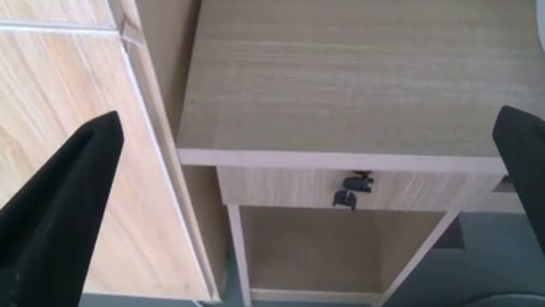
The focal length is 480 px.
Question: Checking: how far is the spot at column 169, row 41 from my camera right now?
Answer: About 456 mm.

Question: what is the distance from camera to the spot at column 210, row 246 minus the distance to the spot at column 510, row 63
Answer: About 314 mm.

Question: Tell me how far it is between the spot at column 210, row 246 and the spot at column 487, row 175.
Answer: About 468 mm.

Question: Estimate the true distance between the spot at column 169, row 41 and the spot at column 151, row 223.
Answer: About 288 mm.

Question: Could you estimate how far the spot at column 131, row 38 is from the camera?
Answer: About 365 mm.

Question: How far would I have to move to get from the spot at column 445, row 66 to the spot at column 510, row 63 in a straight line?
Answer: About 68 mm.

